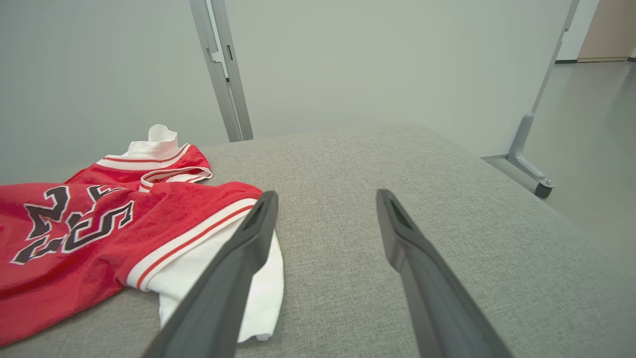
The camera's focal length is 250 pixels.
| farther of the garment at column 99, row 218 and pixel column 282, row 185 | pixel column 282, row 185 |
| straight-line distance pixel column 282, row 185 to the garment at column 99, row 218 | 18.8 cm |
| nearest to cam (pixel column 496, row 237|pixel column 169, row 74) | pixel column 496, row 237 |
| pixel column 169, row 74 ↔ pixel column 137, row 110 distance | 14.0 cm |
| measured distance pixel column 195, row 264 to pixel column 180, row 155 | 22.0 cm |
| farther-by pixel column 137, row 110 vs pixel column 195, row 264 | 47.0 cm |
